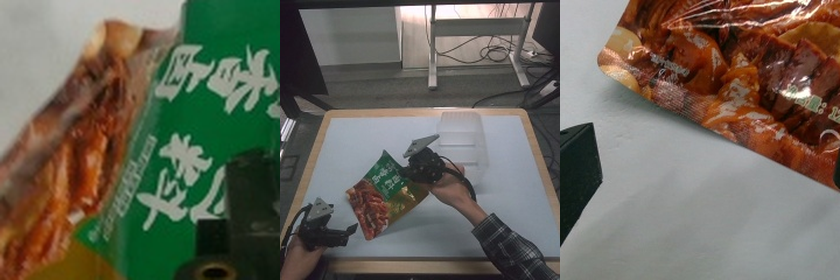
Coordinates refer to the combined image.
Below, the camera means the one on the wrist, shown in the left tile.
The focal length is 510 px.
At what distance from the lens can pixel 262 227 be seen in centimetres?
8.0

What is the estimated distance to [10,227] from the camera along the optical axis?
0.235 m

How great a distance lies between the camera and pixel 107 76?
0.271 m

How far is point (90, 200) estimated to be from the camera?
23.6 centimetres

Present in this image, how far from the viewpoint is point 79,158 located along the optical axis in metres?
0.247

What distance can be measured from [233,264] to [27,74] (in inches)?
9.66

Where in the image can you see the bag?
(116, 187)

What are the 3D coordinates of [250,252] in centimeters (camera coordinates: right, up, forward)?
(1.7, -1.8, 7.8)

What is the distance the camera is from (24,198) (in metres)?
0.240

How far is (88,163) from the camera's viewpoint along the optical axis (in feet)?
0.804

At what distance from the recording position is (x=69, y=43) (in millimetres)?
307

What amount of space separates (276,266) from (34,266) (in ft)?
0.545

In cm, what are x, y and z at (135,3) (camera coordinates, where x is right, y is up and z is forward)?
(-0.1, 8.2, 31.7)
